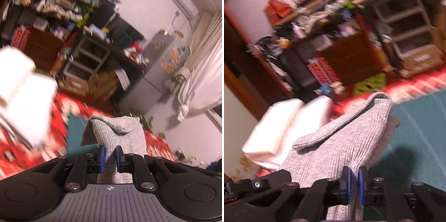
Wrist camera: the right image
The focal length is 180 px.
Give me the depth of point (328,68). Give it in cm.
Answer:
202 cm
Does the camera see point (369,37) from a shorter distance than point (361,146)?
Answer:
no
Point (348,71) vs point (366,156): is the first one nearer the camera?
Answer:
no
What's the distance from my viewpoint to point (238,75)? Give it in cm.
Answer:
270 cm
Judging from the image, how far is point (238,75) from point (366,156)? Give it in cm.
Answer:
311 cm
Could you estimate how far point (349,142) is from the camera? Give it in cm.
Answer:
16 cm
